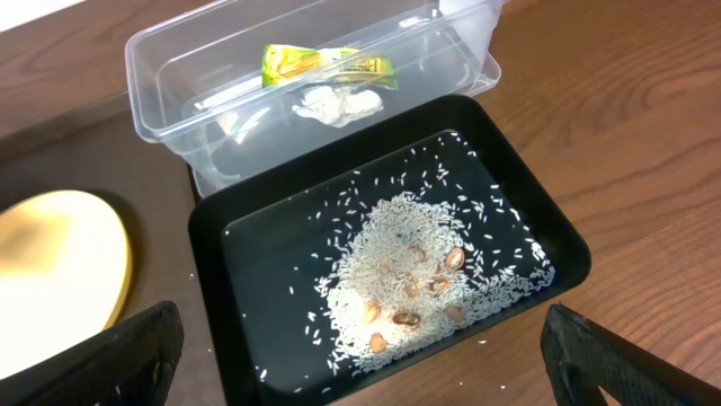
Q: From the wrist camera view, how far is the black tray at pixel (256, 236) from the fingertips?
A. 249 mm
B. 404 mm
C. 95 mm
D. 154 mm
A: A
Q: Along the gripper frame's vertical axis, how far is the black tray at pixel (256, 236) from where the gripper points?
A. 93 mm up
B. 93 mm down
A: B
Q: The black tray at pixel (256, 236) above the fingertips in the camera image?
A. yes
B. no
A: A
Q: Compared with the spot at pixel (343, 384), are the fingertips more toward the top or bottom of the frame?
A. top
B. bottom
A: A
